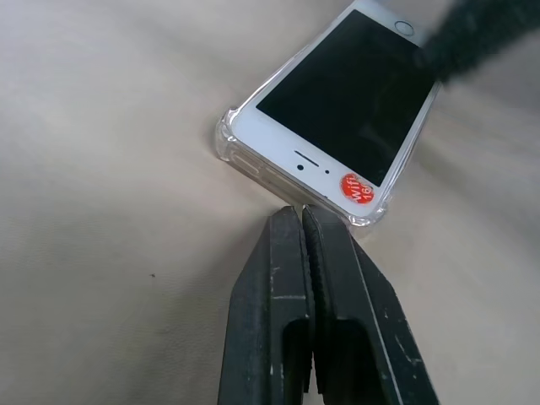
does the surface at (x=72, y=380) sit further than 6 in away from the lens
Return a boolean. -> false
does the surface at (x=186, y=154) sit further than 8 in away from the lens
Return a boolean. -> false
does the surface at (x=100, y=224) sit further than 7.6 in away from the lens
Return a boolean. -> false
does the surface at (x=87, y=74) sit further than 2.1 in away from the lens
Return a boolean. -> true
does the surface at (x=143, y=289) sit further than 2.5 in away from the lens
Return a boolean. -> true
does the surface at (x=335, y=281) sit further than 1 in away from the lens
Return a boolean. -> true
